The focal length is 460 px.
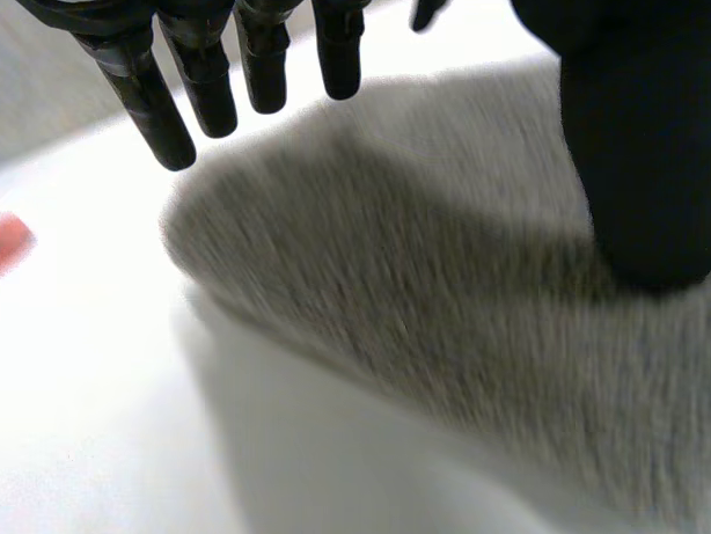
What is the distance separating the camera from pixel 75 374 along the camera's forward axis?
0.645 feet

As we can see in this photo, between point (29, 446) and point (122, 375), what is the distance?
0.039 meters

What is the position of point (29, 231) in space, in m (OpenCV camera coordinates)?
(-0.240, -0.026, 0.331)

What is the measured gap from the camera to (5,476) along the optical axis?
16.2 cm

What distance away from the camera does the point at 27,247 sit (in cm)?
31.6

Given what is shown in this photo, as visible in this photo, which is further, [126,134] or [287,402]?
[126,134]

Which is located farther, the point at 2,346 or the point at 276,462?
the point at 2,346

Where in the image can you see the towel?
(423, 313)

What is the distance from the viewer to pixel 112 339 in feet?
0.688

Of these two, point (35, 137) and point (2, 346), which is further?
point (35, 137)

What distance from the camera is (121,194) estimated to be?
0.359 metres

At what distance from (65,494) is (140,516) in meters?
0.034

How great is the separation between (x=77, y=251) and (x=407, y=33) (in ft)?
1.410

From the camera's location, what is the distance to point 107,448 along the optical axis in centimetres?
16.0

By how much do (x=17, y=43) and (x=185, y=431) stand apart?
0.582 m

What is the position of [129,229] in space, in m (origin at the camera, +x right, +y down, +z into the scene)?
(-0.150, -0.025, 0.301)

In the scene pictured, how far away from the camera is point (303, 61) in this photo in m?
0.558

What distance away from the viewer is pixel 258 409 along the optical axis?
15.8cm
